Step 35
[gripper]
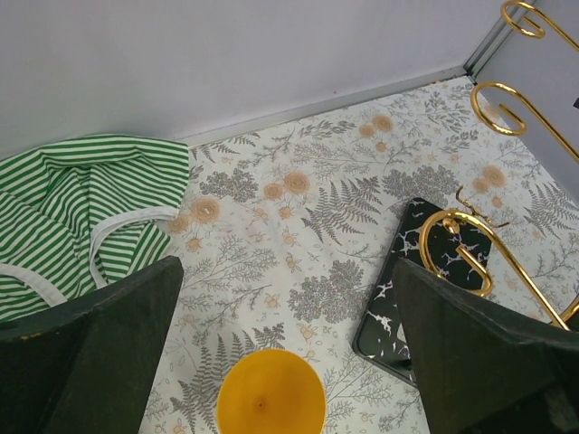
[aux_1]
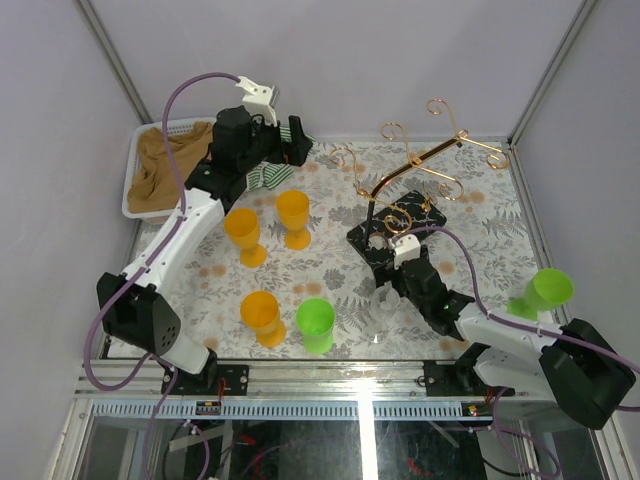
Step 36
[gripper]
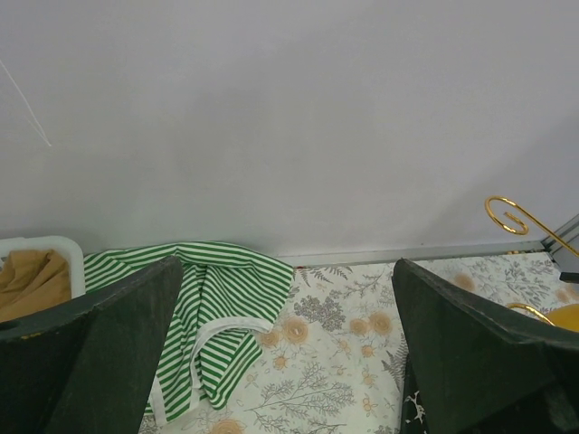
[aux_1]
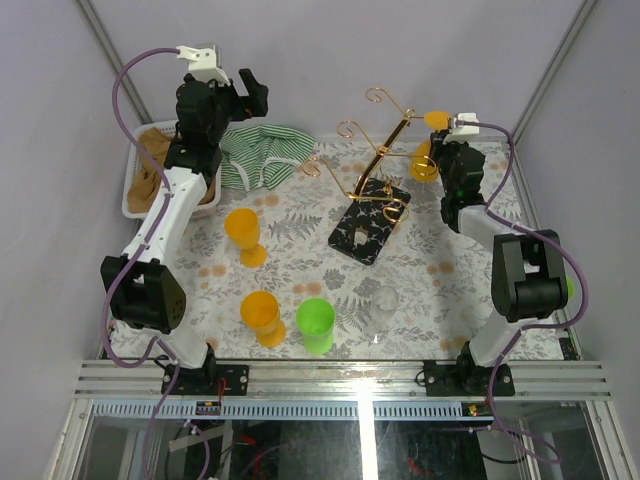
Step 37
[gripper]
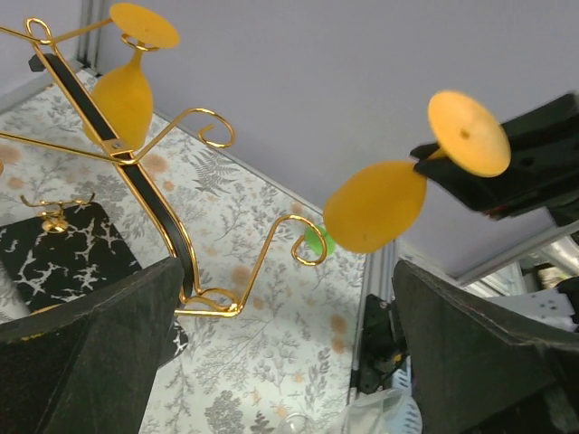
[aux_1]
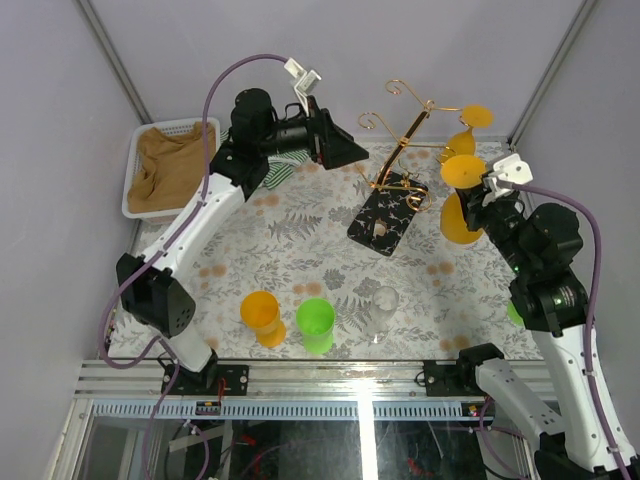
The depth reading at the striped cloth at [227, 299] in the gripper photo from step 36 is 53 centimeters.
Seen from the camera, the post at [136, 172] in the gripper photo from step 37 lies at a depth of 28 centimeters.
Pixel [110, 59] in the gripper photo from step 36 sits 31 centimeters from the camera.
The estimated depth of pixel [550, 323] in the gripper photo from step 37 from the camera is 51 centimeters.
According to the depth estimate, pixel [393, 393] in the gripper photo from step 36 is 51 centimeters from the camera.
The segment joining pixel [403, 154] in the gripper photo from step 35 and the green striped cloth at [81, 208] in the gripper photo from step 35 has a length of 51 centimeters.
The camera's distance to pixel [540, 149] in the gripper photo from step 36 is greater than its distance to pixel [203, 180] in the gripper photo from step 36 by 10 centimeters.
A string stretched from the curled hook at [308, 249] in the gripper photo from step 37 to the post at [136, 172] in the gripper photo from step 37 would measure 48 centimeters.
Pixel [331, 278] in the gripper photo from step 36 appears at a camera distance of 62 centimeters.
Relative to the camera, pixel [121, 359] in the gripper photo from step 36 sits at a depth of 10 centimeters.
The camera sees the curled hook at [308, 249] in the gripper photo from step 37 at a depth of 72 centimeters.
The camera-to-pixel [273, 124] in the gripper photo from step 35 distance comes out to 60 centimeters.
